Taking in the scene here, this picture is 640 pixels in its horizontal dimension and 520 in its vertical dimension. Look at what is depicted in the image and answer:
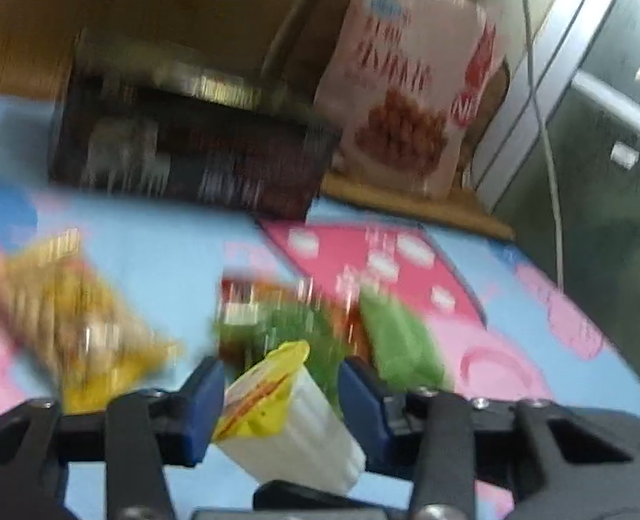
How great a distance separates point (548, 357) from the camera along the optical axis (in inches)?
15.75

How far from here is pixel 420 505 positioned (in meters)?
0.064

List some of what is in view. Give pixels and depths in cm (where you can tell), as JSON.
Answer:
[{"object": "blue cartoon-pig sheet", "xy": [157, 254], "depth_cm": 28.3}, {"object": "white ribbed jelly cup", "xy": [292, 420], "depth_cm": 15.0}, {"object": "green snack pouch", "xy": [286, 335]}, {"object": "pale green wrapped snack", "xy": [398, 342], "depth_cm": 26.5}, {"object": "yellow peanut packet", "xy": [72, 322], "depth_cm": 19.0}, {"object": "dark tin box", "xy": [191, 152], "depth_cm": 31.9}]

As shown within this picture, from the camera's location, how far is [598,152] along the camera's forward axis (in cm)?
61.0

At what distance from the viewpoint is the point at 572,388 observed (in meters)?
0.379

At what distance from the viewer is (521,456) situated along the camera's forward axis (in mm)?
82

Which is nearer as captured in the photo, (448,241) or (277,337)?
(277,337)

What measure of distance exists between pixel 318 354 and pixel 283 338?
2.2 centimetres

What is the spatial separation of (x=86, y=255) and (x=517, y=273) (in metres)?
0.449

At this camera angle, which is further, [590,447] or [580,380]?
[580,380]

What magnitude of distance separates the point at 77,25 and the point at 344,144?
29.4 cm

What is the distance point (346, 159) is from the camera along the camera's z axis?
52.6cm

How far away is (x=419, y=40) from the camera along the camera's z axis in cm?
48.8

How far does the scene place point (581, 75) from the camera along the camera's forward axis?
0.623 metres

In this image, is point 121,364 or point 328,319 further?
point 328,319

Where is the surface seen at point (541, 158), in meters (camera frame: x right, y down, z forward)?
(0.326, -0.146, 0.679)

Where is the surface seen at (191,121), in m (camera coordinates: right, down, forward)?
(-0.082, -0.089, 0.307)

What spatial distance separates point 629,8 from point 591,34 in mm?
75
